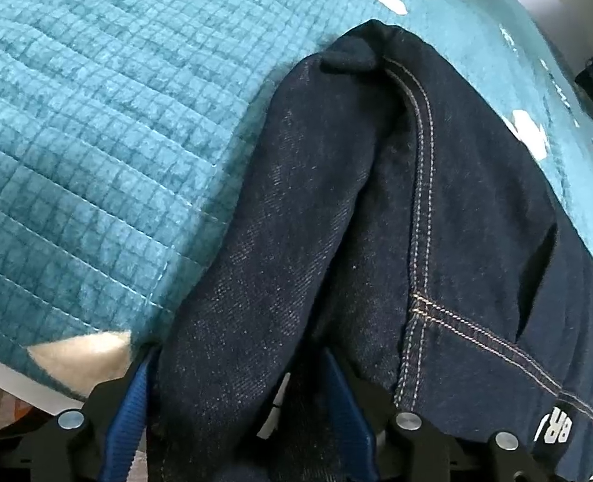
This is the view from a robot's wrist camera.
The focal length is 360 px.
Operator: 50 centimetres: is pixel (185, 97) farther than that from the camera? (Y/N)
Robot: N.
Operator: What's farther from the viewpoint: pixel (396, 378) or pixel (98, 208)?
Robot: It would be pixel (98, 208).
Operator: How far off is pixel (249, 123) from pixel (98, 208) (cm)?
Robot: Around 10.3 centimetres, point to point.
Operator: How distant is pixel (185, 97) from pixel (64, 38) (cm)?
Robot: I get 9.2 centimetres.
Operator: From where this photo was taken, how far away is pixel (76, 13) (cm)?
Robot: About 16.5 centimetres from the camera.
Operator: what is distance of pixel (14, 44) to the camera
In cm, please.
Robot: Approximately 13.9 centimetres.
